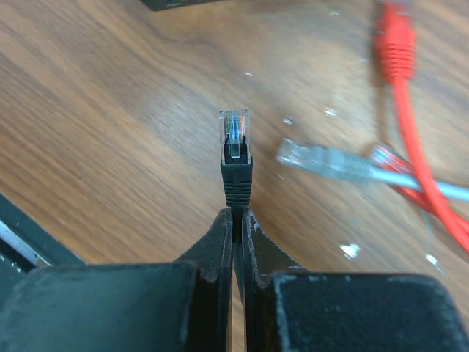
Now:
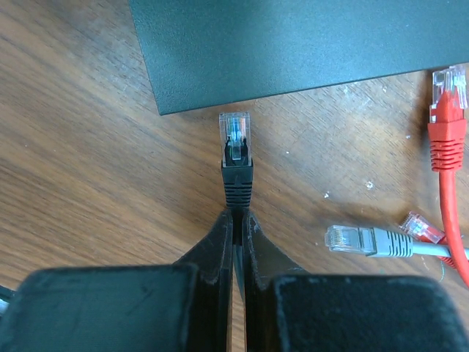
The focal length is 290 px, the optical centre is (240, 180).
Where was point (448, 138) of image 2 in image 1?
[391, 41]
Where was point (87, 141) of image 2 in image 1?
[89, 61]
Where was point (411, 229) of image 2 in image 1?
[375, 158]
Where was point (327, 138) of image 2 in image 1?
[284, 60]
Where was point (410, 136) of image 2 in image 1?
[365, 60]
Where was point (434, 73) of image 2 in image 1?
out of view
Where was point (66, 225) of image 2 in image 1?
[63, 139]
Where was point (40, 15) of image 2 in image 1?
out of view
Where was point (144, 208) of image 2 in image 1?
[125, 125]
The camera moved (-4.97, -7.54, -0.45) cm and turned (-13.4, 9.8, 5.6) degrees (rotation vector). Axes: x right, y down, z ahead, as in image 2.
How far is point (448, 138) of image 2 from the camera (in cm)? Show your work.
Same point in image 1: (391, 41)
Lens distortion: small
Corrected for the turn = (391, 41) rotated by (13.4, -9.8, -5.6) degrees = (332, -54)
Disparity in y = -54 - 138 = -192 px
Pixels from centre = -54 - 180 = -234 px
Depth = (focal length * move down - pixels from centre * move ahead) / disparity = (290 * (-7.54) - (-234) * (-0.45)) / (-192) = (-2186.6 - 105.3) / (-192) = -2291.9 / (-192) = 11.9 cm
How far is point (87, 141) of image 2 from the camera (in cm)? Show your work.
Same point in image 1: (89, 61)
Lens distortion: small
Corrected for the turn = (89, 61) rotated by (13.4, -9.8, -5.6) degrees = (-29, -28)
Disparity in y = -28 - 141 = -169 px
Pixels from centre = -28 - 180 = -208 px
Depth = (focal length * move down - pixels from centre * move ahead) / disparity = (290 * (-7.54) - (-208) * (-0.45)) / (-169) = (-2186.6 - 93.6) / (-169) = -2280.2 / (-169) = 13.5 cm
